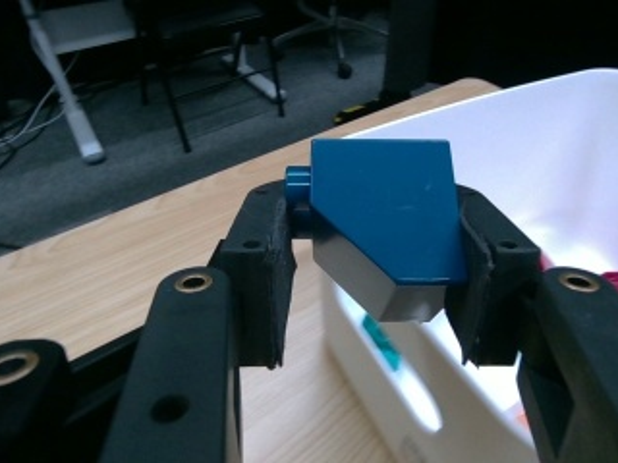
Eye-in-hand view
Question: Which one is closer to the lens, the bin at column 524, row 153 or the blue block at column 387, row 211, in this image? Return JSON.
Answer: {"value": "blue block"}

Question: How far off is the point at column 479, row 101 from whoever took this picture (mm)? Return JSON.
Answer: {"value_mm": 248}

Question: The point at column 530, row 209 or the point at column 369, row 218, farther from camera? Return JSON.
Answer: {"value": "point at column 530, row 209"}

Question: What's the 3D distance the blue block at column 387, row 211 to the point at column 290, row 354 (mm)? Return JSON.
Answer: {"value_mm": 218}

Question: Estimate how far the bin at column 524, row 153 lies from the point at column 530, row 209 in the physical scene. Report lengths in mm. Return JSON.
Answer: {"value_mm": 73}

Question: Kindly provide the distance between the point at column 12, row 280 and the point at column 292, row 377. Report lengths in mm. Return JSON.
Answer: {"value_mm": 242}

